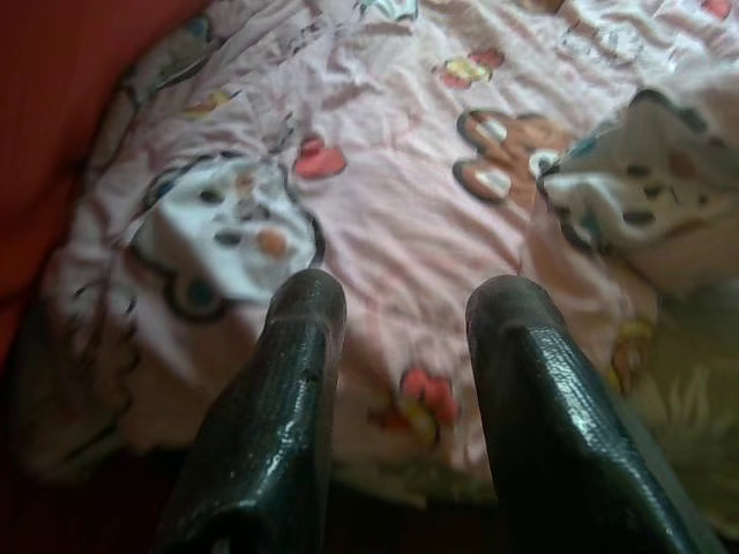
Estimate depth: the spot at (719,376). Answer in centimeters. 35
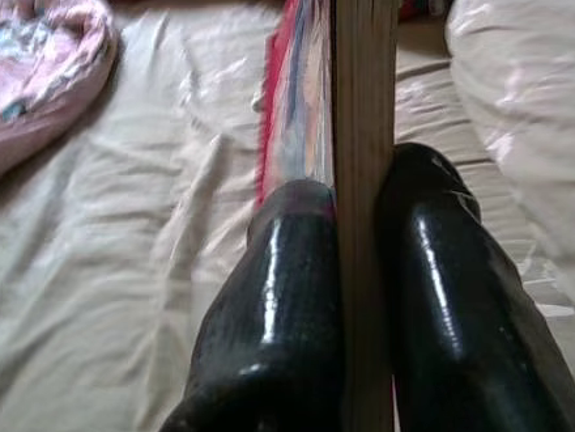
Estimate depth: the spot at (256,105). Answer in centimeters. 67
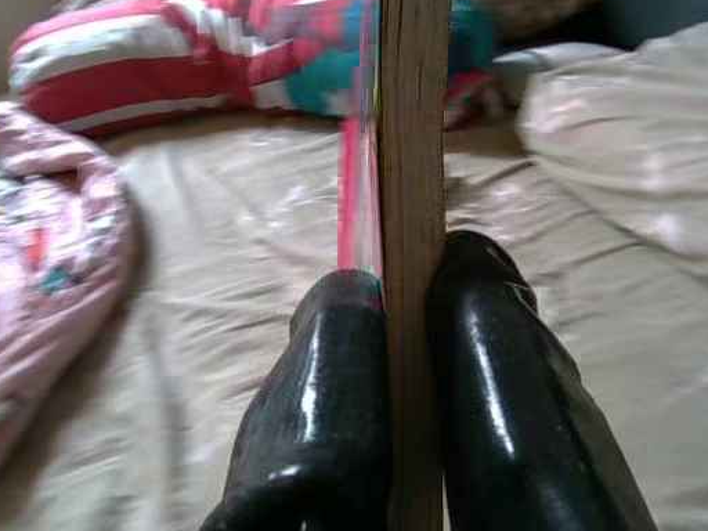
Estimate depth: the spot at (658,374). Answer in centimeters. 43
